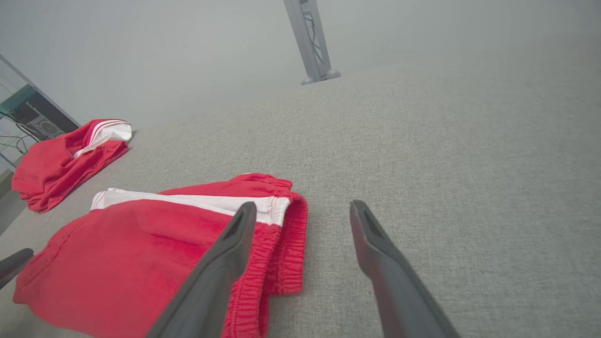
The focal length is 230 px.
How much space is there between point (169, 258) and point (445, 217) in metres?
0.216

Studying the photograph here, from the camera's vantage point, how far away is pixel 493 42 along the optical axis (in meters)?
0.539

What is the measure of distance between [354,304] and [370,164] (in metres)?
0.115

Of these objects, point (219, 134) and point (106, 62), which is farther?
point (106, 62)

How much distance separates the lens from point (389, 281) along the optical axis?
0.217 ft

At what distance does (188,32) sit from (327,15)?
370 mm

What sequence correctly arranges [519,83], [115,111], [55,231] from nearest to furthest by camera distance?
[519,83]
[55,231]
[115,111]

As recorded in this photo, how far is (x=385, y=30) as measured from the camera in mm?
561

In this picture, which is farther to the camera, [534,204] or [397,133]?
[397,133]

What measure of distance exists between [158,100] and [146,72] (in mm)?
105

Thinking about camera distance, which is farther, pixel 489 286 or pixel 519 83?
pixel 519 83

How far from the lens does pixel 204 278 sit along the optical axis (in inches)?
2.55

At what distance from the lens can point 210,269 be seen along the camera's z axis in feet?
0.222

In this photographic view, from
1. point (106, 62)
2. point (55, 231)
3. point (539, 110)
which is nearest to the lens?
point (539, 110)

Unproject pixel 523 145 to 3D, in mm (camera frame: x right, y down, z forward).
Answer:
(178, -18, 179)

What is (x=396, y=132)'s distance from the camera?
22.8 centimetres

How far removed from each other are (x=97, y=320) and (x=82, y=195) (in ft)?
0.889

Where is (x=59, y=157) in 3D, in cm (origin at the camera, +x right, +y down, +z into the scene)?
(-43.4, -2.0, 40.1)

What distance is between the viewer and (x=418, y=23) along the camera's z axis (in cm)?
53.6

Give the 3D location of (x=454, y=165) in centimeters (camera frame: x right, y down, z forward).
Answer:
(12.4, -0.2, 18.5)

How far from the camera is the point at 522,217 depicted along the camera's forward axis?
0.475 ft

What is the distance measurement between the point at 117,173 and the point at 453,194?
1.467ft

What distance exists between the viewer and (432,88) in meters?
0.263
